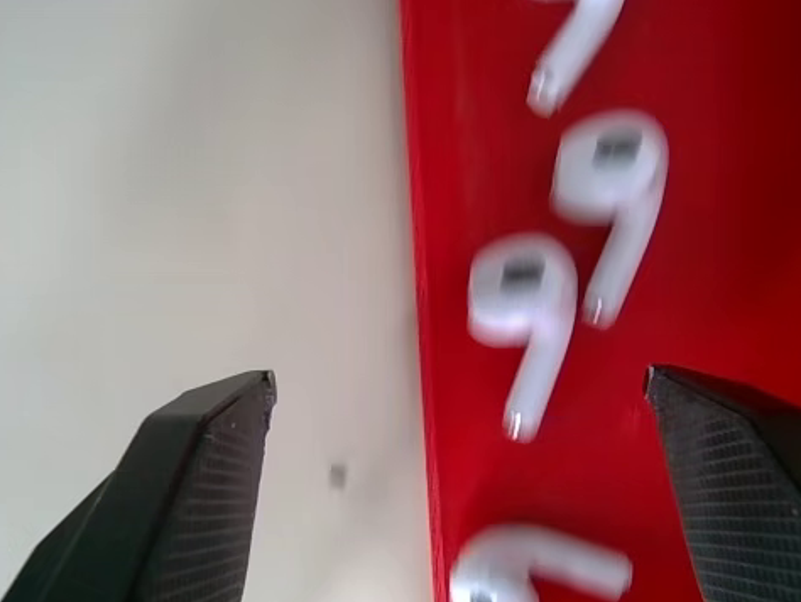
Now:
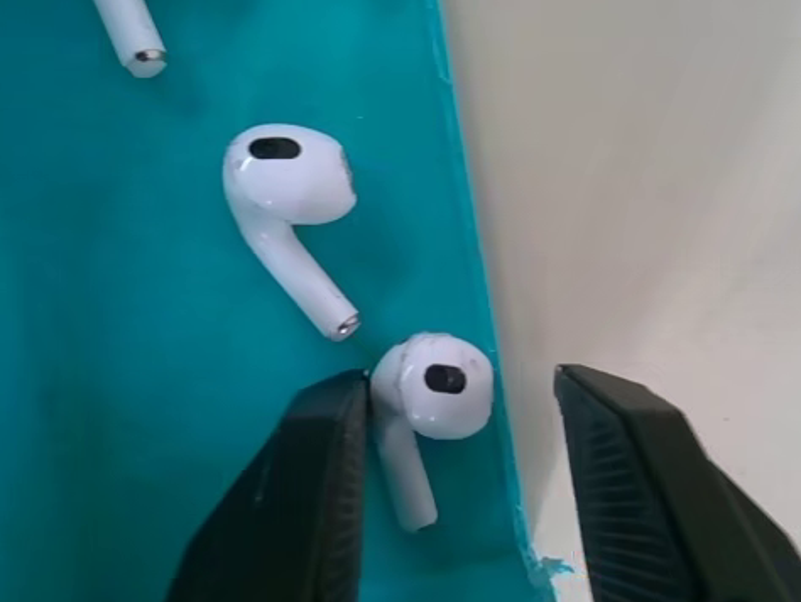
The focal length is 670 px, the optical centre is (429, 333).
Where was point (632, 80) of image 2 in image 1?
out of view
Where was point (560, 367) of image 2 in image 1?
on the gripper
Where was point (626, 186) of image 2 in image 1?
out of view
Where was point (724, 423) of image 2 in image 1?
out of view
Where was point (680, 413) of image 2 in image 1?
on the gripper
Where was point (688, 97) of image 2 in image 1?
out of view
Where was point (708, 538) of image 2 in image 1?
on the gripper
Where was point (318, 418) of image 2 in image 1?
on the gripper
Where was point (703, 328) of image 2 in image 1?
out of view
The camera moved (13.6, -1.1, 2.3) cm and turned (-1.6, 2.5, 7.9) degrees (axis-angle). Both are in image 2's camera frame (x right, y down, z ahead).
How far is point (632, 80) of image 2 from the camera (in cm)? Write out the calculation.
Same point in image 1: out of view, so can't triangulate
Estimated depth ≈ 10.7 cm
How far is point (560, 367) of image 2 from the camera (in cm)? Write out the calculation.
Same point in image 1: it moves with the camera, so can't triangulate
Estimated depth ≈ 9.3 cm
